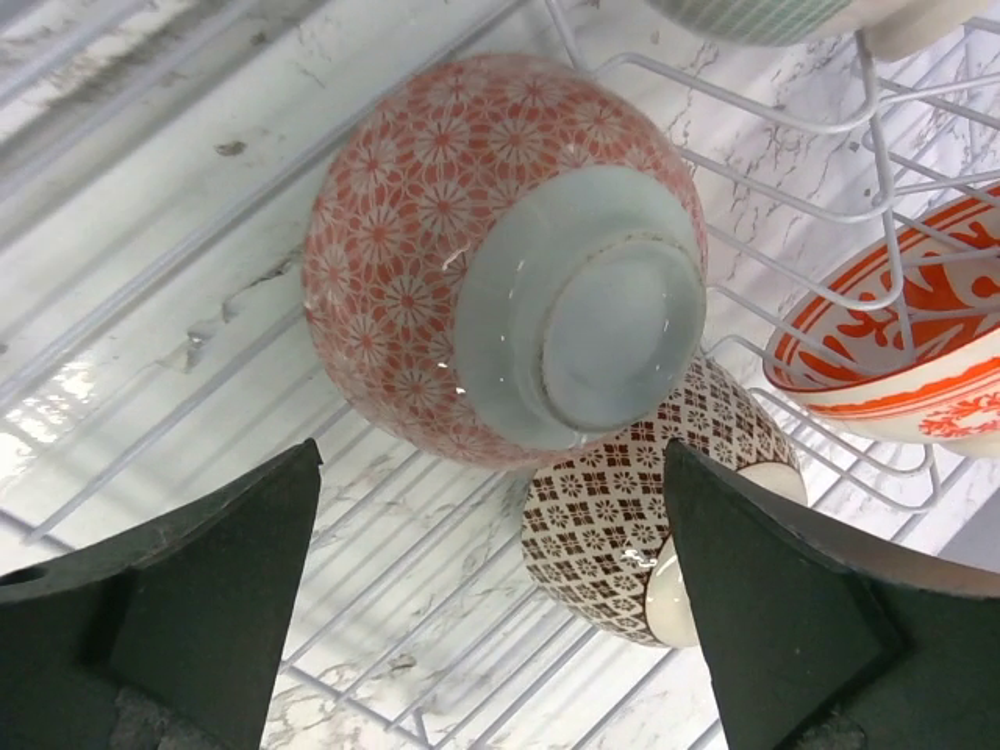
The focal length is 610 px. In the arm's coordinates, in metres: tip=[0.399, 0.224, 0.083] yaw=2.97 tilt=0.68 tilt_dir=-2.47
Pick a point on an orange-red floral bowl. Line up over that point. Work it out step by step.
Orange-red floral bowl: at (883, 394)
Going straight down, the gripper lands at: (489, 461)
Gap right in the picture ≈ 0.112 m
Gap up in the picture ≈ 0.005 m
Picture right, in the arm's axes = (cos(yaw), sin(yaw)) = (cos(2.97), sin(2.97)) = (-0.985, 0.171)
Picture up, in the arm's axes = (-sin(yaw), cos(yaw)) = (-0.171, -0.985)
Move = gap right × picture right + gap up × picture up = 0.112 × (-0.985, 0.171) + 0.005 × (-0.171, -0.985) = (-0.111, 0.014) m
Goal = tip + move = (0.399, 0.224) + (-0.111, 0.014) = (0.288, 0.238) m
Length of the move = √((-0.111)² + 0.014²) = 0.112 m
Lined up before the move (within 0.02 m)? 0.112 ≥ 0.02, so no
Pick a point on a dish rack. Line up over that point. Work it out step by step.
Dish rack: at (161, 367)
Going straight down, the gripper lands at: (489, 461)
Gap right in the picture ≈ -0.067 m
Gap up in the picture ≈ 0.015 m
Picture right, in the arm's axes = (cos(yaw), sin(yaw)) = (cos(2.97), sin(2.97)) = (-0.985, 0.171)
Picture up, in the arm's axes = (-sin(yaw), cos(yaw)) = (-0.171, -0.985)
Move = gap right × picture right + gap up × picture up = -0.067 × (-0.985, 0.171) + 0.015 × (-0.171, -0.985) = (0.063, -0.026) m
Goal = tip + move = (0.399, 0.224) + (0.063, -0.026) = (0.462, 0.198) m
Length of the move = √(0.063² + (-0.026)²) = 0.068 m
Lined up before the move (within 0.02 m)? 0.068 ≥ 0.02, so no
